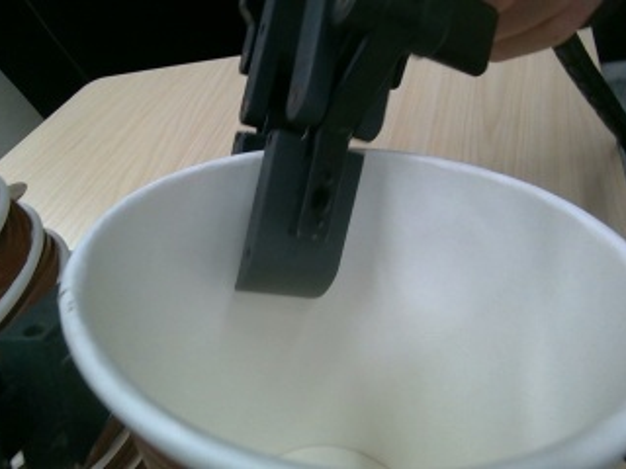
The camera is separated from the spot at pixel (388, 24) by 7.7 cm.
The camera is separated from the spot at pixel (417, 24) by 7.7 cm.
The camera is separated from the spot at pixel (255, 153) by 10.4 cm.
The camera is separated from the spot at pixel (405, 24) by 7.7 cm.
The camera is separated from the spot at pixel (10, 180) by 44.3 cm.
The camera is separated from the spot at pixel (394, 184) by 10.6 cm.
